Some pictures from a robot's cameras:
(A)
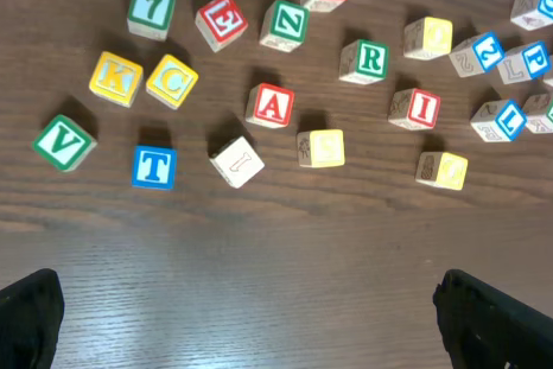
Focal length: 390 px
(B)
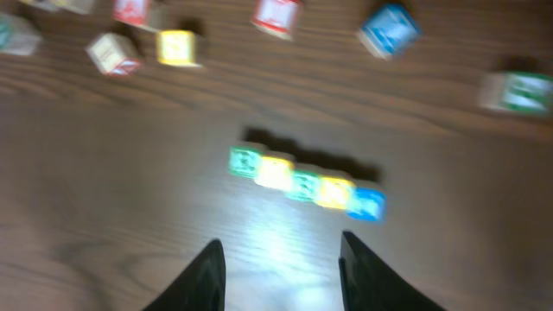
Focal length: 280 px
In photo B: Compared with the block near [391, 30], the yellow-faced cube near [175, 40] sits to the left in the photo.
